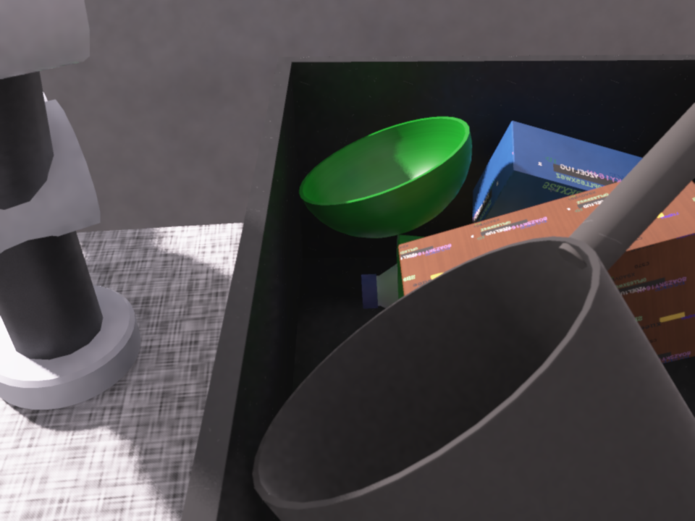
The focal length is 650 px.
how far away is the spot at column 313, row 100 from the camera in this shot
The distance between the lens and the spot at column 313, row 100 is 0.597 meters.
How much distance lies between the spot at column 14, row 126 and the bowl at column 388, row 170, point to point?
From the spot at column 14, row 126 to the bowl at column 388, row 170 it is 0.299 meters.
Say the depth of the bowl at column 388, row 170.
The bowl at column 388, row 170 sits 0.571 meters from the camera.
From this vantage point, how far off is the spot at column 153, row 335?
The z-distance from the camera to the spot at column 153, row 335 is 0.618 meters.
Can you tell me whether the spot at column 384, row 301 or the spot at column 323, row 234 is closer to the camera?
Measured from the camera, the closer of the spot at column 384, row 301 and the spot at column 323, row 234 is the spot at column 384, row 301.
